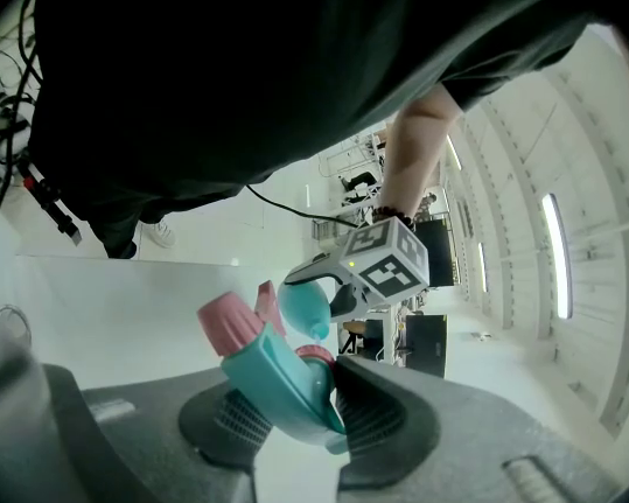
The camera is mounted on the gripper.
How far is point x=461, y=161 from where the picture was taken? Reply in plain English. Point x=461, y=161 lies at roughly 160.6 in from the camera.
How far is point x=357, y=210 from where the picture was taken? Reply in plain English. Point x=357, y=210 lies at roughly 66.9 in from the camera.
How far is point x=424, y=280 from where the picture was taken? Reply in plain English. Point x=424, y=280 lies at roughly 6.7 in from the camera.
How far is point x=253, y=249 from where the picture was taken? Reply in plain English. Point x=253, y=249 lies at roughly 51.0 in from the camera.
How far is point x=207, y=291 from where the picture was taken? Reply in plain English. Point x=207, y=291 lies at roughly 10.1 in from the camera.
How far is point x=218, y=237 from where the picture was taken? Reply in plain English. Point x=218, y=237 lies at roughly 43.0 in from the camera.
